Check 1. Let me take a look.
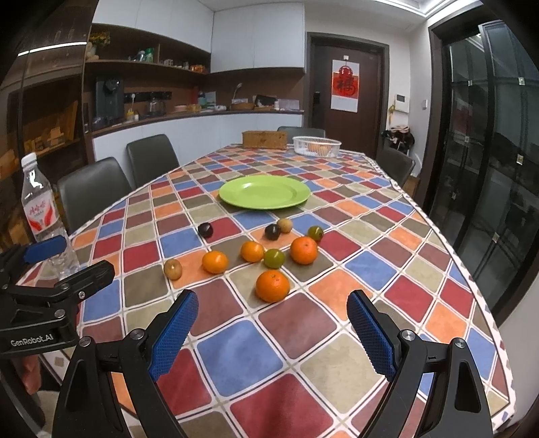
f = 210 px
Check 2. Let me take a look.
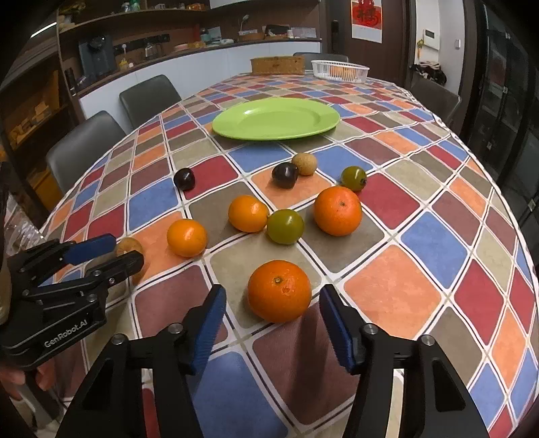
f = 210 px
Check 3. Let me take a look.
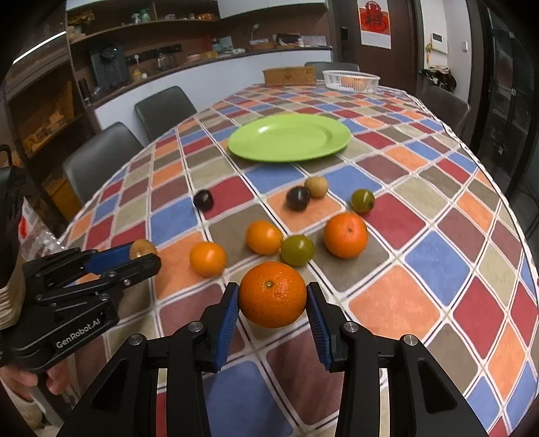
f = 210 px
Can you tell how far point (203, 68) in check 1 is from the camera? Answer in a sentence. The camera sees point (203, 68) in check 1 at a depth of 171.0 cm.
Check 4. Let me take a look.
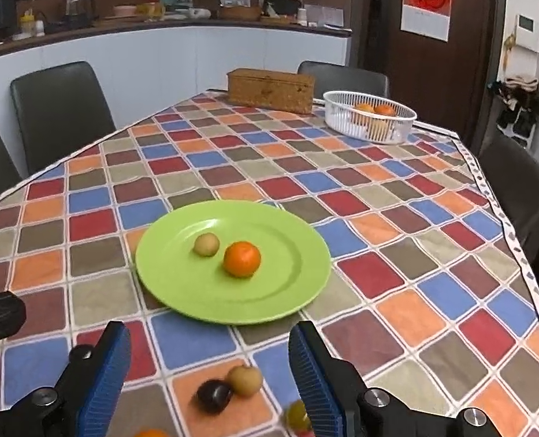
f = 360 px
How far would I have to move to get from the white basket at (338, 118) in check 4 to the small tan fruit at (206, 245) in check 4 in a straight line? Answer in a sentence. A straight line from the white basket at (338, 118) in check 4 to the small tan fruit at (206, 245) in check 4 would be 63.3 cm long.
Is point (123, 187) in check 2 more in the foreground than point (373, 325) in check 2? no
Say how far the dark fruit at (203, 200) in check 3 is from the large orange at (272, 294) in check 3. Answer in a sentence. As the crow flies, the dark fruit at (203, 200) in check 3 to the large orange at (272, 294) in check 3 is 17.9 cm.
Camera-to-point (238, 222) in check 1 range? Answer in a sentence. The z-distance from the camera to point (238, 222) in check 1 is 39.7 cm.
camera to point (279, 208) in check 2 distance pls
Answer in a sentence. The range from the camera to point (279, 208) in check 2 is 19.7 cm.
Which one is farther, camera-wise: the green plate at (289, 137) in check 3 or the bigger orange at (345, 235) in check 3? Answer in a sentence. Of the green plate at (289, 137) in check 3 and the bigger orange at (345, 235) in check 3, the one farther from the camera is the green plate.
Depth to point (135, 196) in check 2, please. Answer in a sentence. From the lens, point (135, 196) in check 2 is about 23.4 cm away.
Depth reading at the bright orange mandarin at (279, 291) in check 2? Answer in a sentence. From the lens, the bright orange mandarin at (279, 291) in check 2 is about 11.2 cm away.
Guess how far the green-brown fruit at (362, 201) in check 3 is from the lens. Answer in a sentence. Relative to the camera, the green-brown fruit at (362, 201) in check 3 sits at a depth of 20.4 cm.
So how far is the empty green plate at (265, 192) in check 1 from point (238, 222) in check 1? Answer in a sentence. From the empty green plate at (265, 192) in check 1 to point (238, 222) in check 1 it is 15.8 cm.
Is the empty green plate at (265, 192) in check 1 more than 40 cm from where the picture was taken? yes
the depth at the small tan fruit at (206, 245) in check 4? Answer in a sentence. Seen from the camera, the small tan fruit at (206, 245) in check 4 lies at a depth of 40.0 cm.
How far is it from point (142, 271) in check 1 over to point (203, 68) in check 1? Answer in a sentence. The direct distance between point (142, 271) in check 1 and point (203, 68) in check 1 works out to 245.3 cm.
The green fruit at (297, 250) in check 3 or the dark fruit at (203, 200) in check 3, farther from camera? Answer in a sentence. Depth comparison of the green fruit at (297, 250) in check 3 and the dark fruit at (203, 200) in check 3: the farther is the dark fruit.
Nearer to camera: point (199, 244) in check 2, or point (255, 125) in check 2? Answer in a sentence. Of point (199, 244) in check 2 and point (255, 125) in check 2, the camera is closer to point (199, 244) in check 2.
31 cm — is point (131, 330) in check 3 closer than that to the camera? yes
